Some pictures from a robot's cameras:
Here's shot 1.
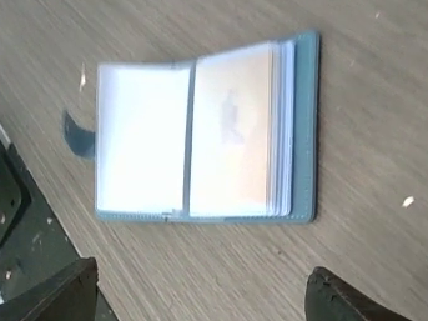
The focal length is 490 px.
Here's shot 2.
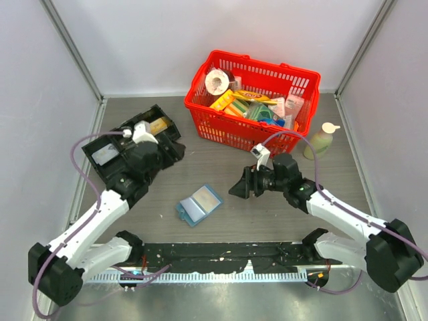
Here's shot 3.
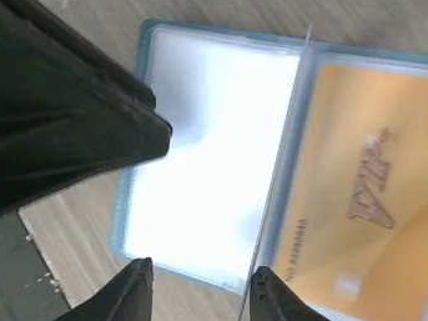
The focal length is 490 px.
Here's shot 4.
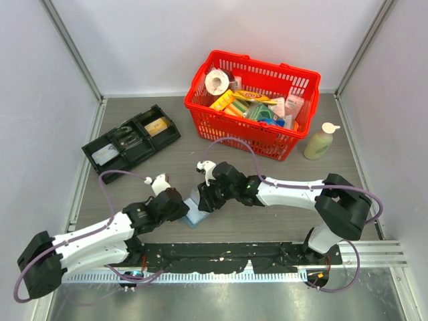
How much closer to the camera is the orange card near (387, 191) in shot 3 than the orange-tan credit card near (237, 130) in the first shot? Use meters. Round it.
0.11
